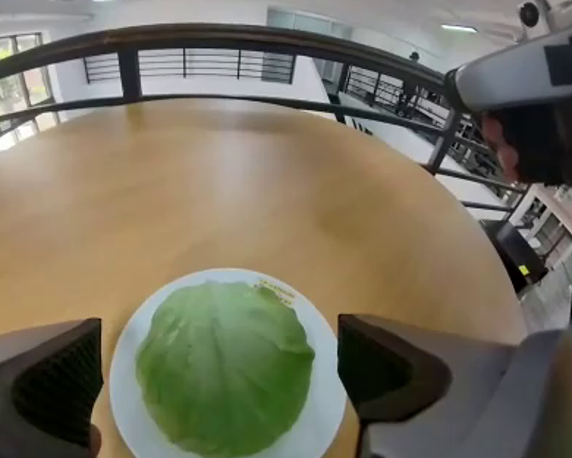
lens-to-surface at (145, 21) distance: 327.2 cm
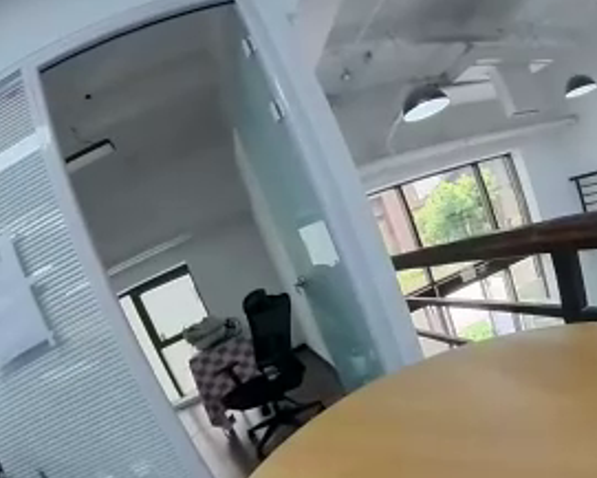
lens-to-surface at (465, 280) distance: 514.2 cm
